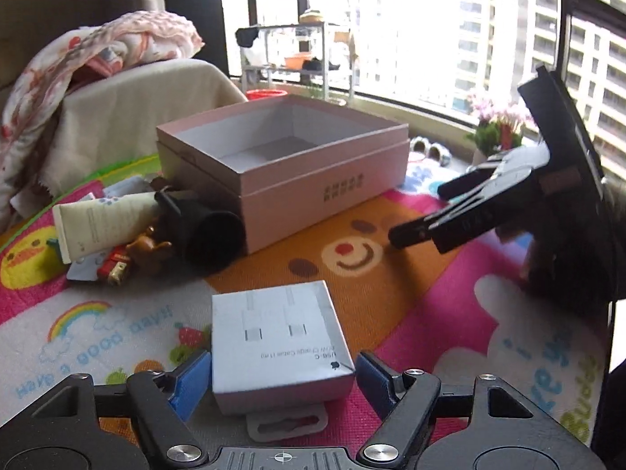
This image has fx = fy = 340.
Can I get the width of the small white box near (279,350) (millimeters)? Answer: Approximately 55 mm
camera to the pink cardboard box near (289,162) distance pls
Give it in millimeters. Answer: Approximately 227 mm
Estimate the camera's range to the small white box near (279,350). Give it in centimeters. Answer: Approximately 13 cm
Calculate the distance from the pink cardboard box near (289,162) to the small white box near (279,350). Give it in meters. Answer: Approximately 0.14 m
